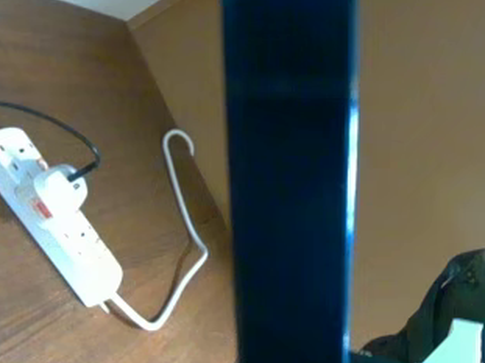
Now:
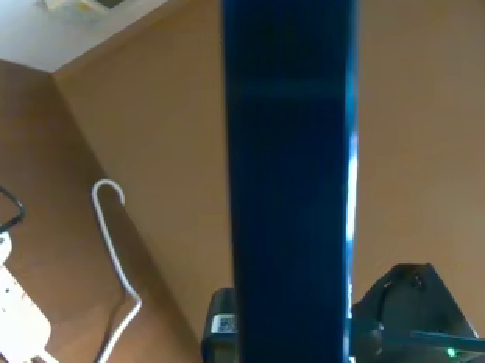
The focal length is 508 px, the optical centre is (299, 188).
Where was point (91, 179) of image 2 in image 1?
[162, 129]
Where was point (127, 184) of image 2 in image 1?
[196, 135]
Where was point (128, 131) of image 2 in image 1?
[199, 82]
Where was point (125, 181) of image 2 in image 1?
[195, 132]
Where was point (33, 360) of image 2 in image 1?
[106, 302]
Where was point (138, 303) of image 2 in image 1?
[204, 253]
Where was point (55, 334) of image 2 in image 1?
[126, 278]
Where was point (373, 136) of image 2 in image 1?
[453, 94]
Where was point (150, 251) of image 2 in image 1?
[217, 203]
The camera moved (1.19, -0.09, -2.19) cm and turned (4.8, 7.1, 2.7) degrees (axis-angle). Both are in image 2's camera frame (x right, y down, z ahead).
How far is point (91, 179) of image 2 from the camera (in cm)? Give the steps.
Match in image 1: (162, 129)
Lens distortion: small
Without the rotation = (162, 129) rotated by (-4.8, -7.1, -2.7) degrees = (91, 179)
Shift in x = 91 − 91 = 0 px, too small to triangulate
Estimated depth ≈ 89.1 cm
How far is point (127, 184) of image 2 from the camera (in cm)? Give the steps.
Match in image 1: (196, 135)
Lens distortion: small
Without the rotation = (196, 135) rotated by (-4.8, -7.1, -2.7) degrees = (128, 183)
Shift in x = 128 − 127 = 1 px, too small to triangulate
Estimated depth ≈ 97.2 cm
